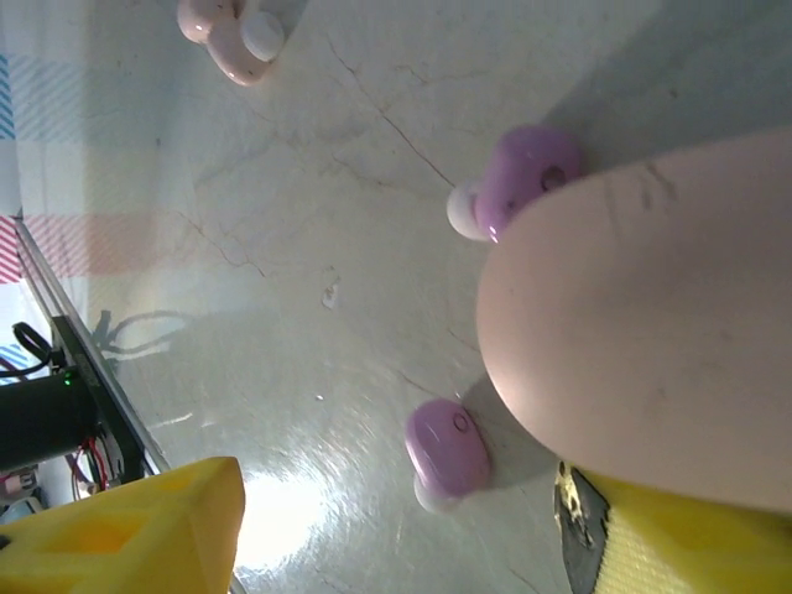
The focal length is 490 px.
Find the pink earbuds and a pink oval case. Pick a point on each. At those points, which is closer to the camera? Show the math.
Pink earbuds: pixel (229, 37), depth: about 14.0 cm
Pink oval case: pixel (644, 335), depth: about 5.8 cm
Comparison: 5.8 < 14.0
Closer: pink oval case
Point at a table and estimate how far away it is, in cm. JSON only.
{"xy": [284, 248], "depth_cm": 15.8}
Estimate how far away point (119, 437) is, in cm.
32.4
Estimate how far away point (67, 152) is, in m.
0.343
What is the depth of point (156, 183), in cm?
22.9
